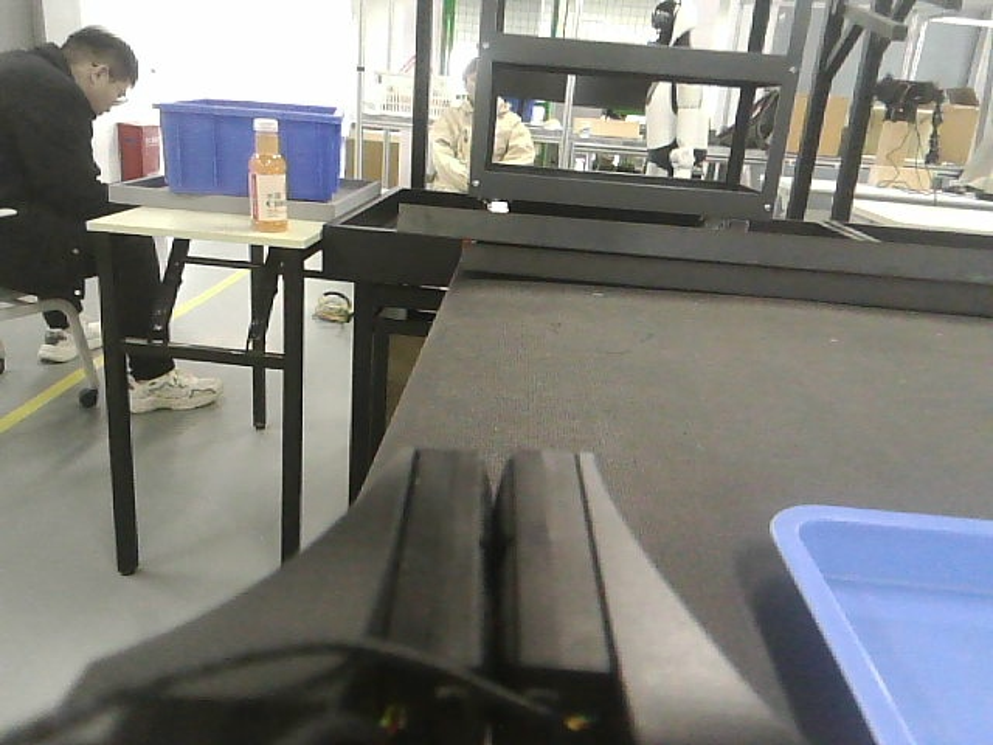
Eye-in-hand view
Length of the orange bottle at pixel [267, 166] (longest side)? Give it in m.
My estimate is 0.186 m.
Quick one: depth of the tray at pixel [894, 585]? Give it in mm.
Somewhere near 400 mm.
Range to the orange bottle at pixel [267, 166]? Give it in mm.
The depth is 1298 mm.
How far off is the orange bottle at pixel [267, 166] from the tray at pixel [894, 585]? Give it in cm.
My estimate is 114.2 cm.
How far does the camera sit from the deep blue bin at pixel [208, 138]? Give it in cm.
Looks like 142.9 cm.
